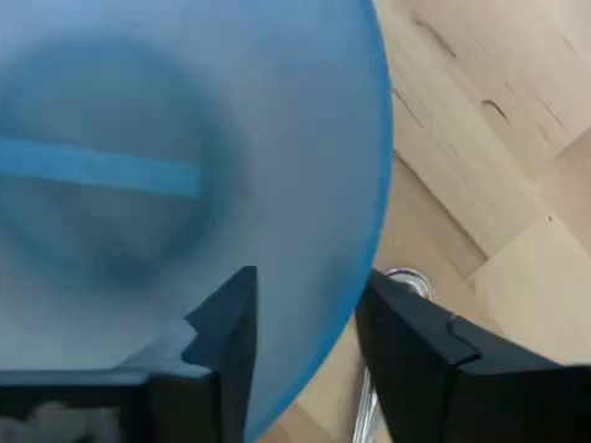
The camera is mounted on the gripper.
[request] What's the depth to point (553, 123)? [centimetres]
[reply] Roughly 15.7 cm.
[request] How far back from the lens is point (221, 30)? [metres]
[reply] Roughly 0.141 m.
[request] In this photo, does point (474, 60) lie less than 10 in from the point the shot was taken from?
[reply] Yes.
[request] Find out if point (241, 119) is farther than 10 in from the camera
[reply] No.
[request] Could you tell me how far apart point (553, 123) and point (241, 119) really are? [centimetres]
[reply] Roughly 11.9 cm.
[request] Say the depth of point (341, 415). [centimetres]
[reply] Roughly 15.2 cm.
